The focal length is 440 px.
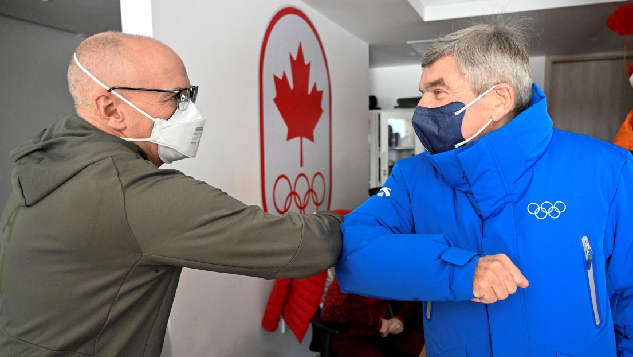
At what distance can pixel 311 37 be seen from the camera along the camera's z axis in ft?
10.8

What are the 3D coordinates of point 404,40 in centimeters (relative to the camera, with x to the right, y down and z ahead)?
(93, -145, 464)

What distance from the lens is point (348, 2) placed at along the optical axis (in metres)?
3.16

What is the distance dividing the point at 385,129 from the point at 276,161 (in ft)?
10.5

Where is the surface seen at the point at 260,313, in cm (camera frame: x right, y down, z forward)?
(-34, 82, 270)

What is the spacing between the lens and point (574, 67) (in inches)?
226

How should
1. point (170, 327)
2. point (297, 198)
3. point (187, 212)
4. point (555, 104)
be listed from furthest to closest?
point (555, 104)
point (297, 198)
point (170, 327)
point (187, 212)

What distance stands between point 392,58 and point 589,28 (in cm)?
226

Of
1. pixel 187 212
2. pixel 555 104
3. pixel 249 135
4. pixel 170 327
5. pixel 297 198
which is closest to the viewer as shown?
pixel 187 212

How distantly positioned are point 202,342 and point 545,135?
1785 millimetres

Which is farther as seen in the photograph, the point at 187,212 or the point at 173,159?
the point at 173,159

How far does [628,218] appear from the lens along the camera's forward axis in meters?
1.04

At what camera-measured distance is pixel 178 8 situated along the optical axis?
6.32ft

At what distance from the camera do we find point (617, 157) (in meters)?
1.07

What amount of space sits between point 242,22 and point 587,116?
205 inches

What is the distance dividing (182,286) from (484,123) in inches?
58.6

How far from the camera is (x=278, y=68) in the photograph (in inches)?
111

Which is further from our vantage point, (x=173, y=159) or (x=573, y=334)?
(x=173, y=159)

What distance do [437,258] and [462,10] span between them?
3.34m

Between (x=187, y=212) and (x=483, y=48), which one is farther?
(x=483, y=48)

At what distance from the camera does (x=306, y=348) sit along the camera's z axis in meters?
3.33

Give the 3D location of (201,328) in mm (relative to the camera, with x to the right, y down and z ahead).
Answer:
(-558, 730, 2148)

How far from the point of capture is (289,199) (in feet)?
9.77
